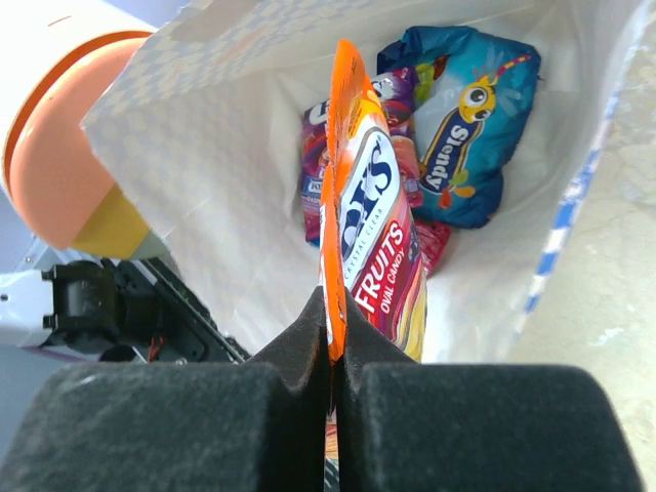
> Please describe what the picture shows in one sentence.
A gripper with dark fingers holds a colourful packet above an open white container in which other brightly coloured packets lie.
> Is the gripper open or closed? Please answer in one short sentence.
The gripper is closed on a packet.
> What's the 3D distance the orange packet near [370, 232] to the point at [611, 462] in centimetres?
12 cm
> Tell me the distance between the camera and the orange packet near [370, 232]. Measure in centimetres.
15 cm
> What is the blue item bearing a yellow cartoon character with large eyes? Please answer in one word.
Packet
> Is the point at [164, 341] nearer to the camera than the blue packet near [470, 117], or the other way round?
the blue packet near [470, 117]
